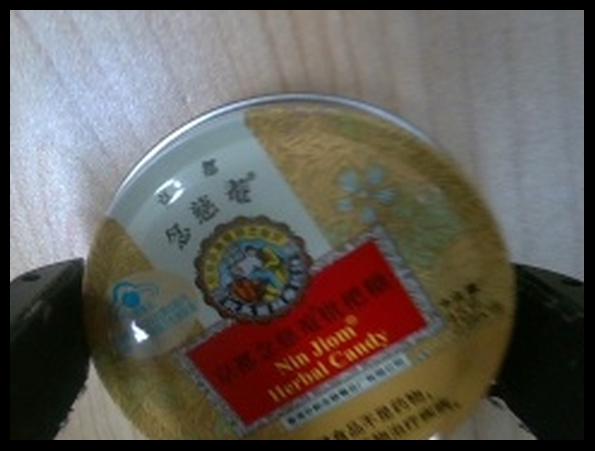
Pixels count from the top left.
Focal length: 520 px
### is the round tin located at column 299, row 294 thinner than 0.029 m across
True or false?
false

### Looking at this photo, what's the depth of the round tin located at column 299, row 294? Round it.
0.08 m

